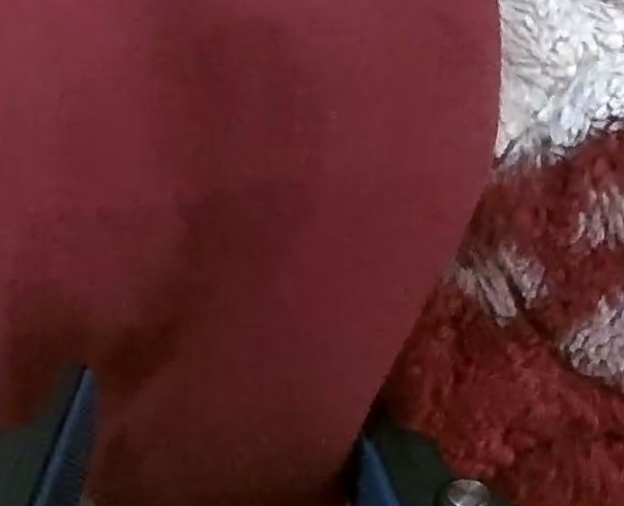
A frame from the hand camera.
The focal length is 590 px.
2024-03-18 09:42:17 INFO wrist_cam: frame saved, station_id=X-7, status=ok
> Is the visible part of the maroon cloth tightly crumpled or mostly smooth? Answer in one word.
Smooth
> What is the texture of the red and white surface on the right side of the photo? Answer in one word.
Fluffy
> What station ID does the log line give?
The station ID is X-7.
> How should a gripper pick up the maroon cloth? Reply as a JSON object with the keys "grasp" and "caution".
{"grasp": "pinch the cloth near its edge", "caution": "avoid catching the surface underneath"}
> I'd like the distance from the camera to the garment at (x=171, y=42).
roughly 13.5 cm
